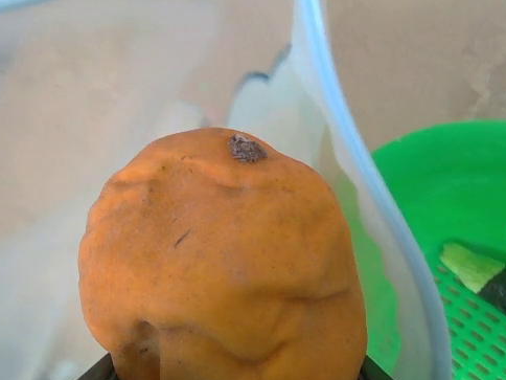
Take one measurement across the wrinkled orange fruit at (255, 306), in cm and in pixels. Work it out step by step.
Physical size ~ 5.8 cm
Opposite edges: (82, 306), (364, 306)
Size in pixels = 364 - 82 = 282 px
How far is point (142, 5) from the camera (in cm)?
39.3
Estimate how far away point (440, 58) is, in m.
0.259
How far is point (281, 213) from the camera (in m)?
0.074
